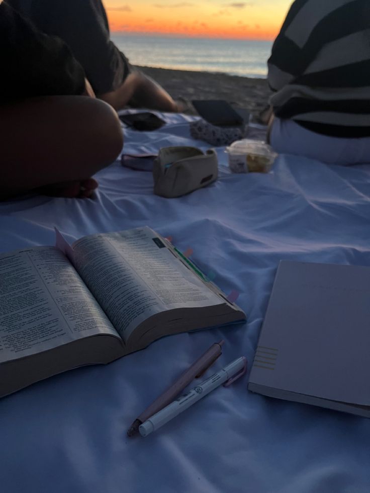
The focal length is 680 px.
What would you say the width of the white highlighter is?
0.4 inches
Set the gripper width for the pink pen: how wide is it?
0.4 inches
Distance of the white highlighter from the lens?
25.1 inches
How far away from the viewer does the pink pen sit?
25.4 inches
